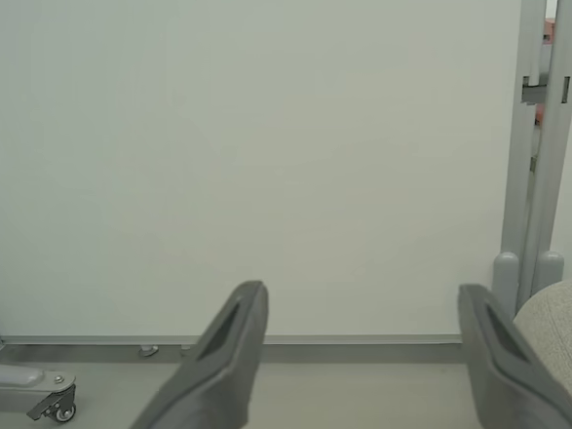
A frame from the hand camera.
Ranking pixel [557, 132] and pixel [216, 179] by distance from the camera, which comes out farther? pixel [216, 179]
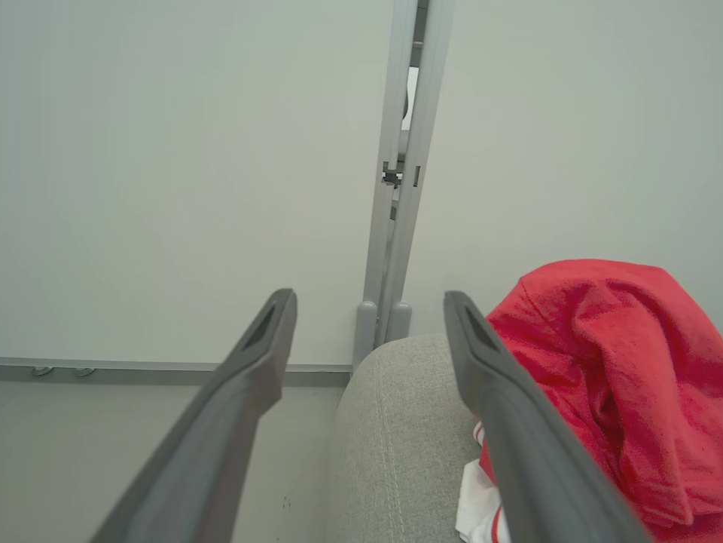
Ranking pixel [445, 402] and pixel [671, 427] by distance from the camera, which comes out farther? pixel [445, 402]
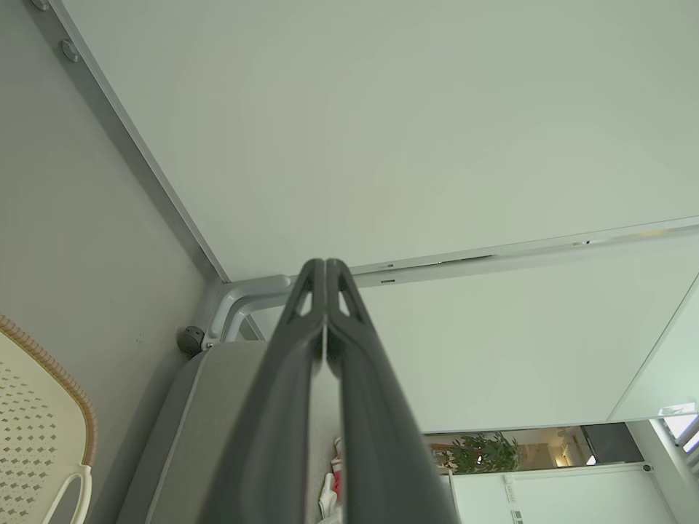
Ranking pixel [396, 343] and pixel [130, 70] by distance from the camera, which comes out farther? pixel [396, 343]
